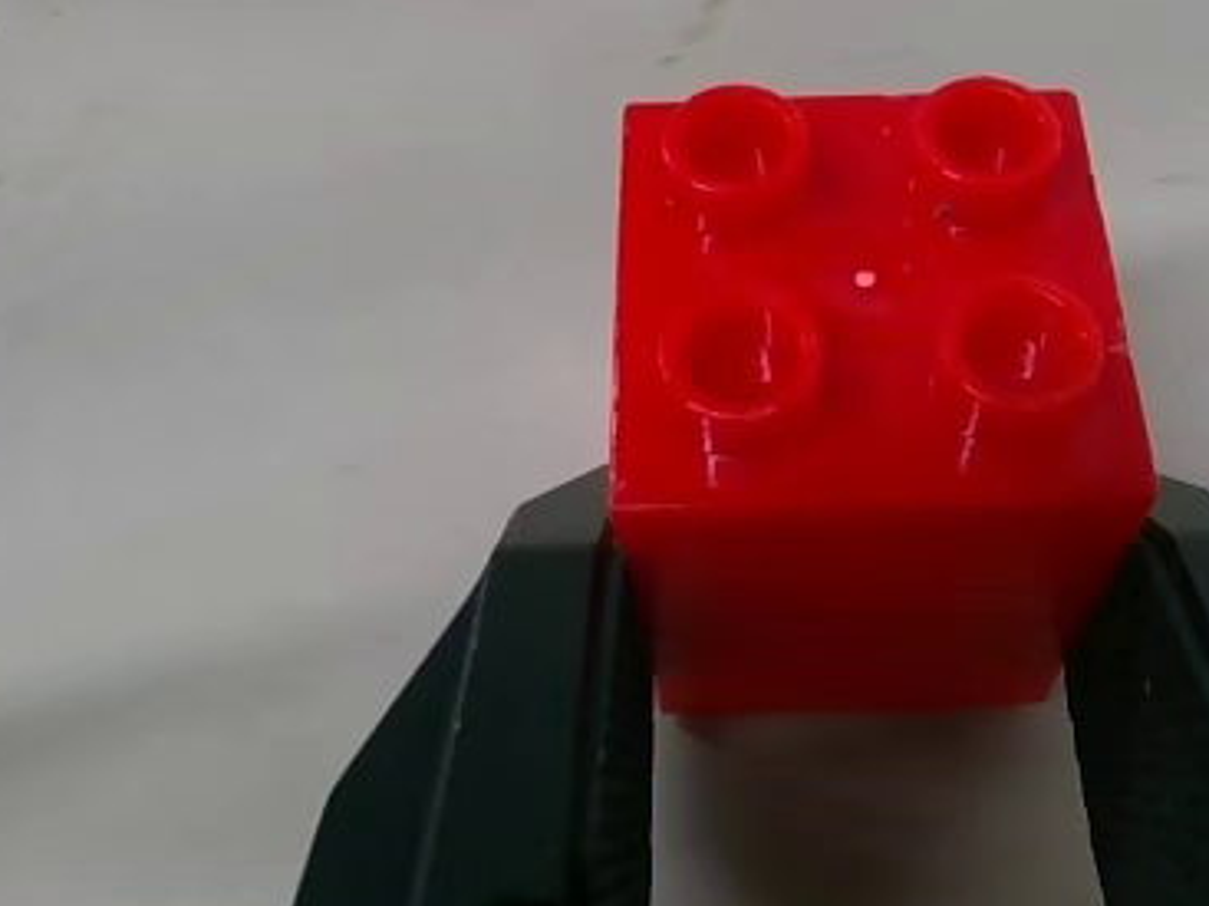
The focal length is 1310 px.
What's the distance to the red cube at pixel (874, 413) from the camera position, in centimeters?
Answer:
7.6 centimeters
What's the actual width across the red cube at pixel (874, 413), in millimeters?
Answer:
31 millimeters
